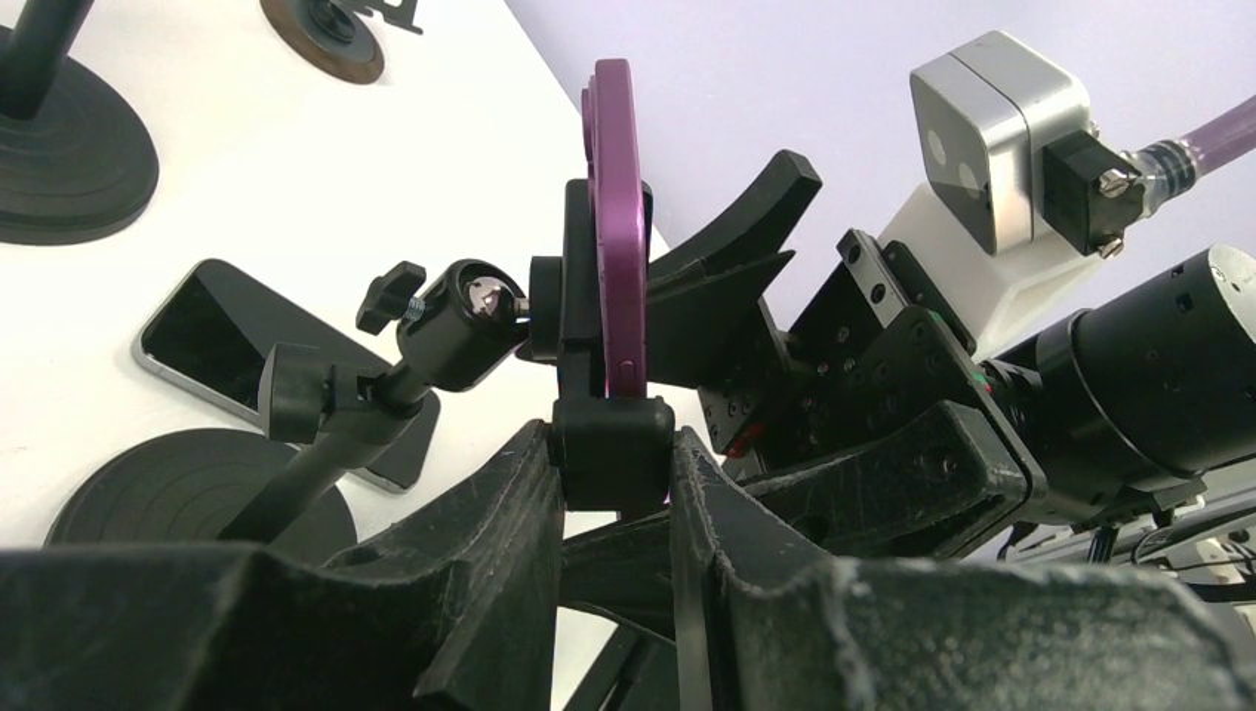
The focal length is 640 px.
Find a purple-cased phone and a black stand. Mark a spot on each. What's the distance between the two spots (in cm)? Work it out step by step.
Purple-cased phone: at (616, 200), depth ≈ 11.4 cm
Black stand: at (76, 144), depth ≈ 28.8 cm
Gap in the image plane ≈ 26.0 cm
Depth gap = 28.8 - 11.4 = 17.4 cm
Distance = √(gap in the image plane² + depth gap²) = √(26.0² + 17.4²) = 31.3 cm
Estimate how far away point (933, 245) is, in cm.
18.5
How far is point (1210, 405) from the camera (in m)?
0.169
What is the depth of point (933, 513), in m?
0.136
